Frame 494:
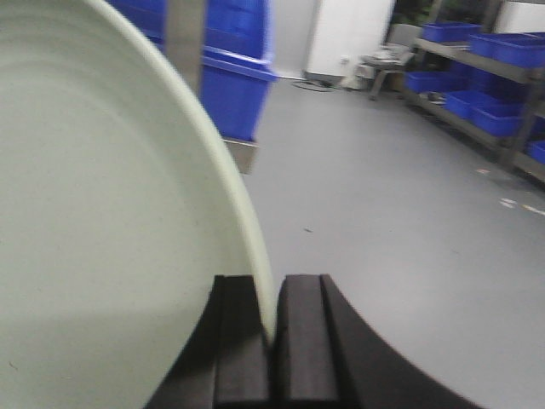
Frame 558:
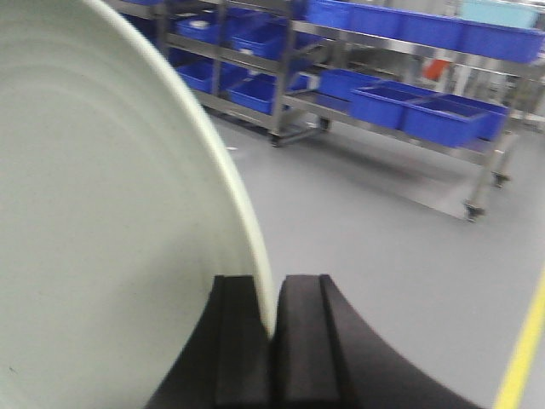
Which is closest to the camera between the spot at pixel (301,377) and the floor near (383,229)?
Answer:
The spot at pixel (301,377)
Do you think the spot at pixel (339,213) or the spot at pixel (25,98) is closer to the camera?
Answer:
The spot at pixel (25,98)
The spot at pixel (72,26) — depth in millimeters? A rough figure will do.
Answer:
123mm
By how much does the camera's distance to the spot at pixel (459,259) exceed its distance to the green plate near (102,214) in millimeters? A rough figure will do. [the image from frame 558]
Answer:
1825mm
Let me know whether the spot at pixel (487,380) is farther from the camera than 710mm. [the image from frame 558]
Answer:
Yes
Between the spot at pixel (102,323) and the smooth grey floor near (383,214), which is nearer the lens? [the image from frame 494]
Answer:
The spot at pixel (102,323)
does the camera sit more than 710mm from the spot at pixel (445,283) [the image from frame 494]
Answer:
Yes
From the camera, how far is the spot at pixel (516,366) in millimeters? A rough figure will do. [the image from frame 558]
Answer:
1410mm
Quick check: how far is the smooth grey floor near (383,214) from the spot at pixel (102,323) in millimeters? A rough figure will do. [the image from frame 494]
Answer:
2268mm
